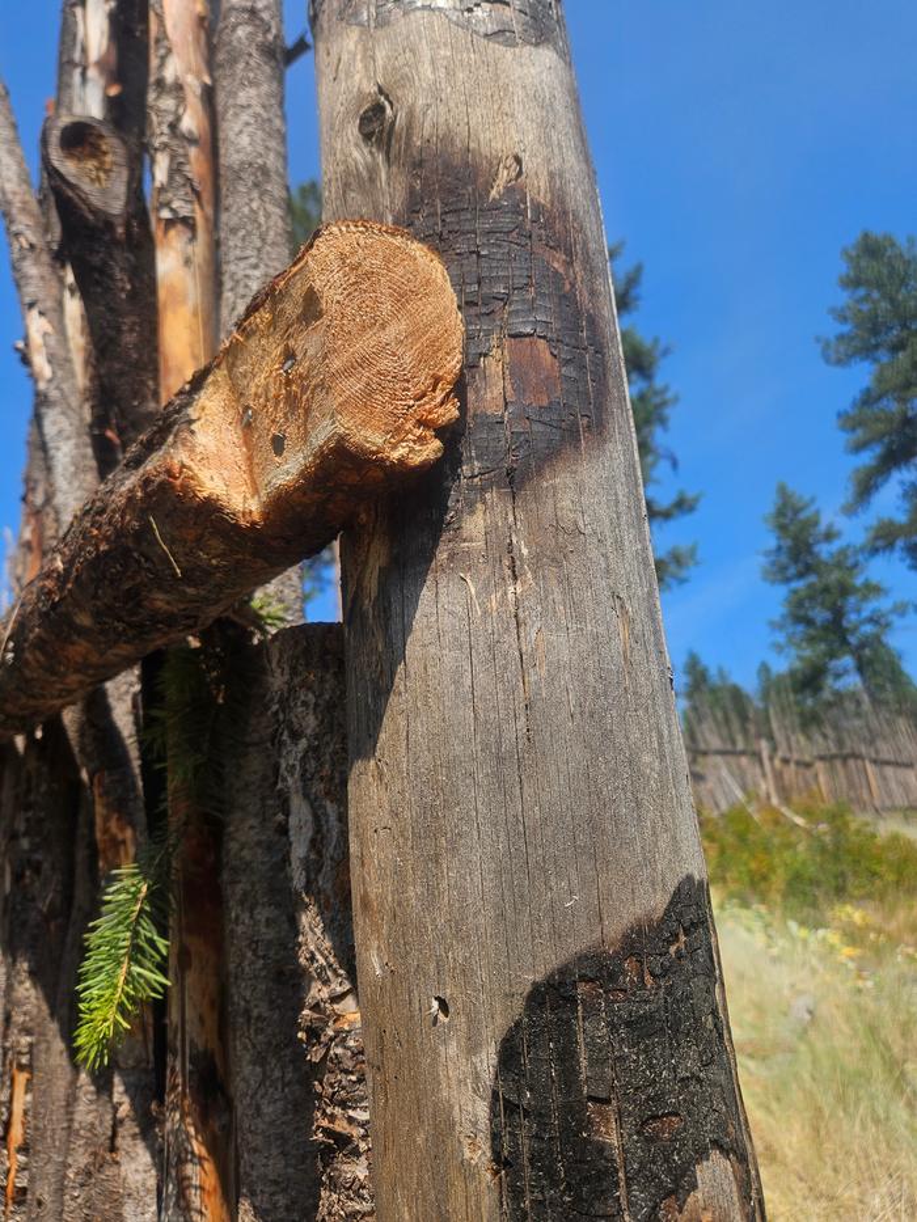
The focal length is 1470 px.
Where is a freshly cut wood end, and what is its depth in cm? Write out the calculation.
Location: (341, 362)
Edges: (233, 498), (435, 254)
Apparent span = √((435 - 233)² + (498 - 254)²) = 317 px
Real span ≈ 17.5 cm
Distance = focal length · real span / apparent span = 1470 · 17.5 / 317 = 81.2 cm
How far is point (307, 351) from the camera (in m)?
0.825
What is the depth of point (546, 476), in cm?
81.5
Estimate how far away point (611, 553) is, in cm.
81.9
